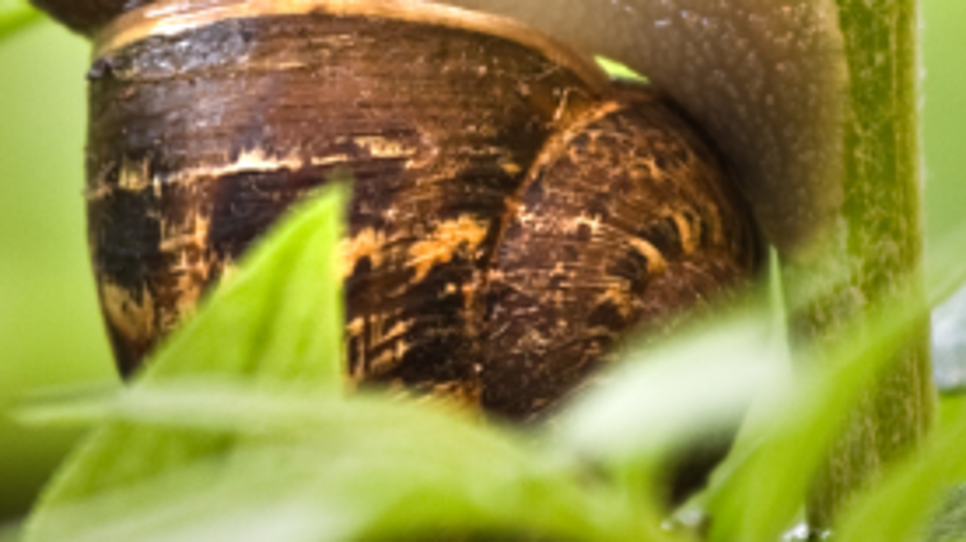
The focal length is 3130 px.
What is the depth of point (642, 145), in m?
0.138
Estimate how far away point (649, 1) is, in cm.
15.5
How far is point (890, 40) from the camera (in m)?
0.115
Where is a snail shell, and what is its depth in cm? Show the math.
Position in the image: (425, 166)
Opposite edges: (96, 117), (754, 264)
Size in pixels = sqrt((754 - 96)**2 + (264 - 117)**2) = 674 px
Actual size ~ 2.9 cm
Distance from the camera = focal length * actual size / size in pixels = 3130 * 2.9 / 674 = 13.5 cm
